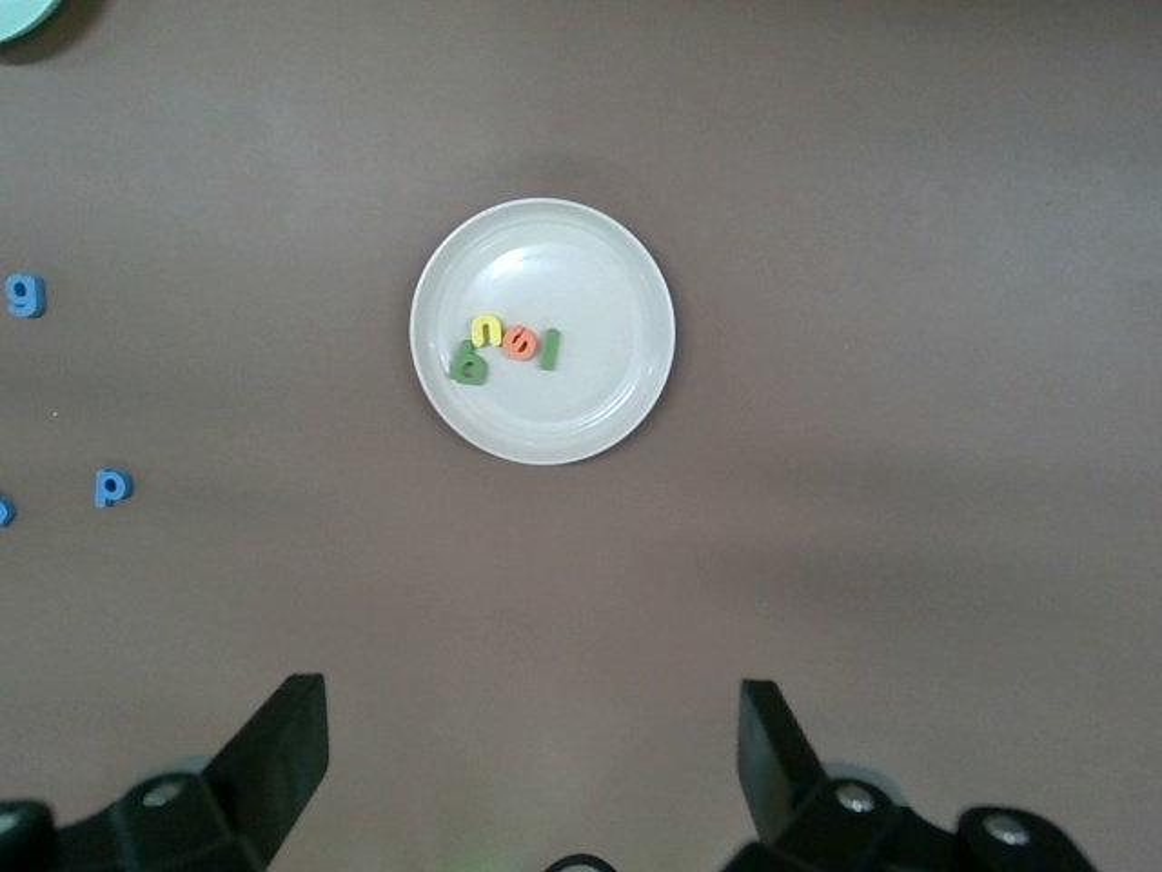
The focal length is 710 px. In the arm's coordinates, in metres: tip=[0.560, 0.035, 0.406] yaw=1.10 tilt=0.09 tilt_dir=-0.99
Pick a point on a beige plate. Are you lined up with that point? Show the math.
Beige plate: pixel (618, 273)
Where the gripper would land: (588, 417)
Error right in the image ~ 0.024 m
Error up in the image ~ 0.110 m
Image right, in the arm's axes = (cos(yaw), sin(yaw)) = (cos(1.10), sin(1.10)) = (0.454, 0.891)
Image up, in the arm's axes = (-sin(yaw), cos(yaw)) = (-0.891, 0.454)
Move = error right * image right + error up * image up = 0.024 * (0.454, 0.891) + 0.110 * (-0.891, 0.454) = (-0.087, 0.071) m
Target = tip + move = (0.560, 0.035) + (-0.087, 0.071) = (0.473, 0.106) m
Distance to move = sqrt((-0.087)**2 + 0.071**2) = 0.112 m
Lined up (within 0.02 m)? 0.112 >= 0.02, so no
